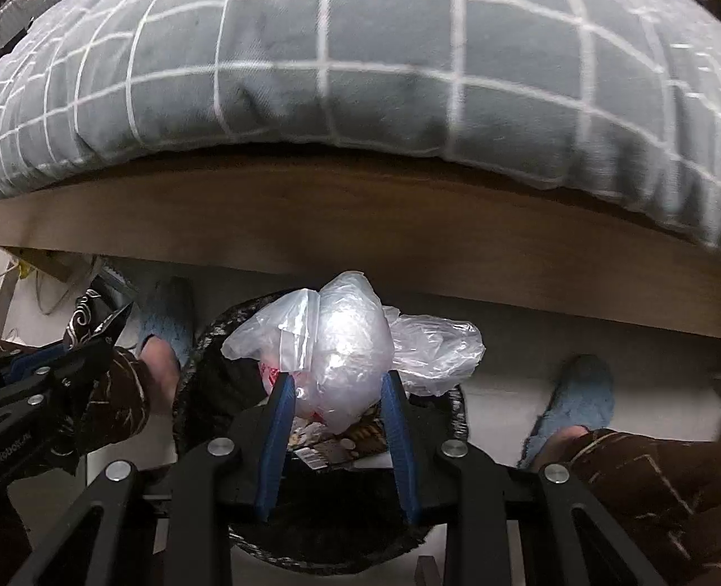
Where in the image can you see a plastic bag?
(344, 342)

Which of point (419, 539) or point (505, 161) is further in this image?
point (419, 539)

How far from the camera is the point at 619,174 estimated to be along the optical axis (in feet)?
0.354

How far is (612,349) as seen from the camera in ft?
1.688

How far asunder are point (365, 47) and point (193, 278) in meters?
0.631

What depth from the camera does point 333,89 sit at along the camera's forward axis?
11.2cm

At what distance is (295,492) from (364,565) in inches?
5.97

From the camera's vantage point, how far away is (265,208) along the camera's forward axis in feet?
0.738

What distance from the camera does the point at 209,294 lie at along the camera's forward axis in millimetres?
619

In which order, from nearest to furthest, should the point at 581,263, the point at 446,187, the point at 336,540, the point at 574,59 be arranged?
the point at 574,59
the point at 446,187
the point at 581,263
the point at 336,540

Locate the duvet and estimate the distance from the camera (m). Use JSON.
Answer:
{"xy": [388, 46], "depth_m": 0.100}

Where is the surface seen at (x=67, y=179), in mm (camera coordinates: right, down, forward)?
(-251, -101, 205)

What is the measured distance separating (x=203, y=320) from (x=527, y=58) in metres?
0.640

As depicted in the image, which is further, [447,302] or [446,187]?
[447,302]

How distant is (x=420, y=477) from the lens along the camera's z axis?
70 millimetres

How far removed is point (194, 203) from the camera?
22.9 centimetres

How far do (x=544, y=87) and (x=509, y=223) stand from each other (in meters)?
0.106

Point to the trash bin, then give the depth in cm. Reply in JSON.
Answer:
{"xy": [198, 376], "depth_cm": 31.2}

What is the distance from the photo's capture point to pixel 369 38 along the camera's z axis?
0.327 feet

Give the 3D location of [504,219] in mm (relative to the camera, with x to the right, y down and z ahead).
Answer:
(85, -43, 188)
